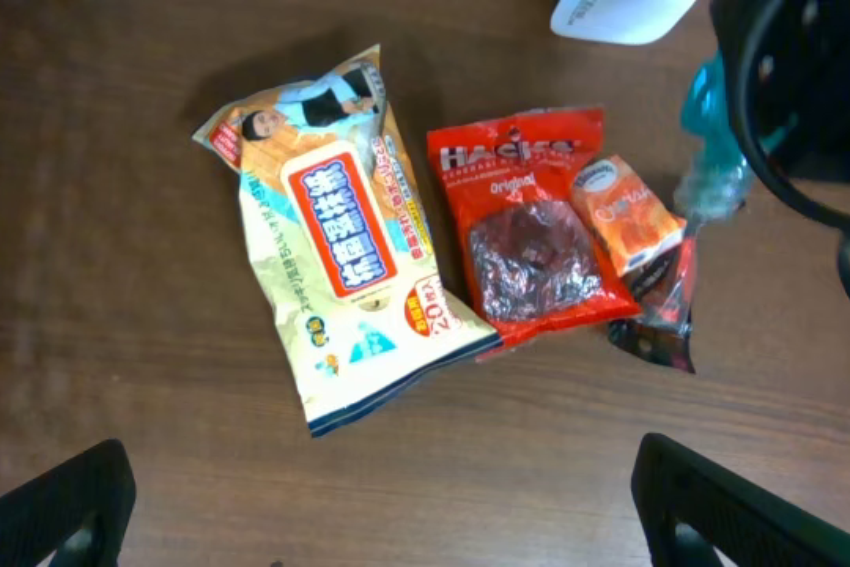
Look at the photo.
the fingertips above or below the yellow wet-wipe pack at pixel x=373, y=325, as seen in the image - below
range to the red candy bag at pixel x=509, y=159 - 13.2 in
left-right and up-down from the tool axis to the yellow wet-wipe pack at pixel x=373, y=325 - 0.3 in left / 3.8 in down
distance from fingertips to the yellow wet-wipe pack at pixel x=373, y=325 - 9.2 in
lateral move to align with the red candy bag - 3.2 in right
